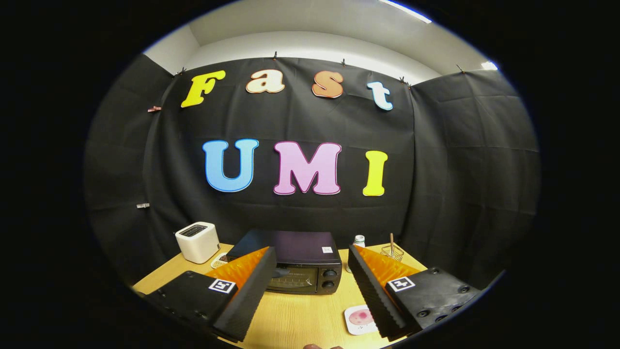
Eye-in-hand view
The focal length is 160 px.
[request] Distance between the pale cap at (359, 239) and the white slot toaster at (197, 241) please
Measure in metres.
[reply] I'd say 0.640 m.
[request] Please give distance of the spot at (271, 88) from the spot at (186, 134). Measure in metres.
[reply] About 0.612 m.
[request] Which object lies further away from the lens, the spot at (295, 150) or the white slot toaster at (197, 241)?
[reply] The spot at (295, 150) is farther.
[request] Give me the range from the camera to the pale cap at (359, 239). Measure in metres.
[reply] Approximately 0.541 m.
[request] For this image, determine the depth of the spot at (236, 183). Measure in metres.
[reply] Around 0.771 m.
[request] I'd like the distance from the camera to the spot at (208, 161). Measure in metres.
[reply] Around 0.732 m.
